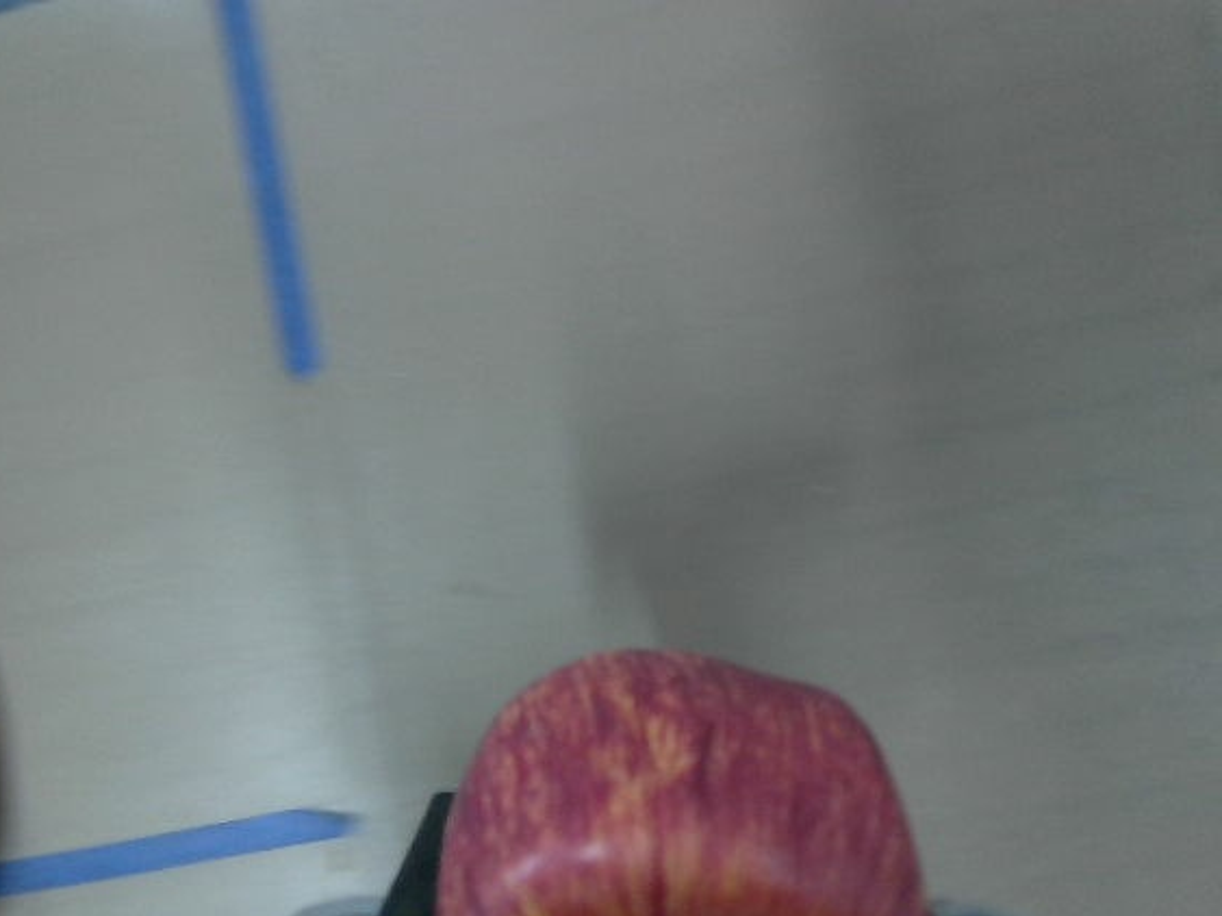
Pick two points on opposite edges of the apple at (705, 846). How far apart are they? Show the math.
Actual size ≈ 5.4 cm
Endpoints: (443, 846), (912, 846)
Size in the image = 912 - 443 = 469 px
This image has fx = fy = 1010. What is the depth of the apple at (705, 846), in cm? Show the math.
Distance from the camera = focal length · actual size / size in the image = 1010 · 5.4 / 469 = 11.6 cm
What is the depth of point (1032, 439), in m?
0.261
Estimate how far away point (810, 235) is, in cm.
25.9
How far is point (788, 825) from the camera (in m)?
0.109
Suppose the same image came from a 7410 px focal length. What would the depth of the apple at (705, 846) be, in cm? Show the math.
Distance from the camera = focal length · actual size / size in the image = 7410 · 5.4 / 469 = 85.3 cm
